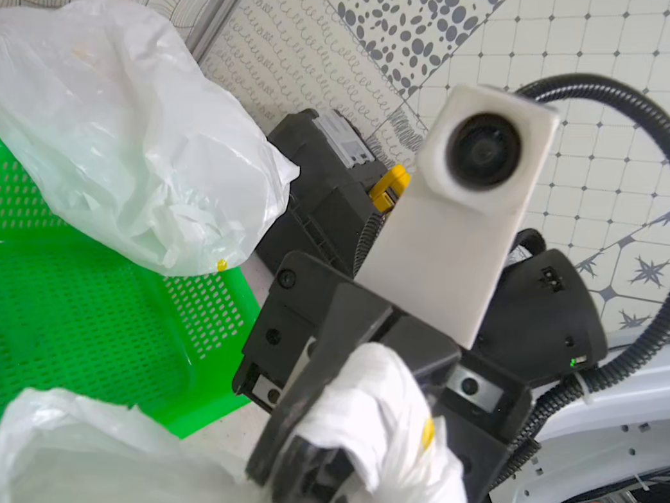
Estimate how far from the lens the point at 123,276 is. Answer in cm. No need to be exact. 44
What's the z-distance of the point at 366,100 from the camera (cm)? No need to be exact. 76
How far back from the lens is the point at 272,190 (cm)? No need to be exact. 46
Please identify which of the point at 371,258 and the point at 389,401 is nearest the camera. point at 389,401
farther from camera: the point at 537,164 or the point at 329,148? point at 329,148
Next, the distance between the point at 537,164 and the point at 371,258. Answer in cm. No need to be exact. 6
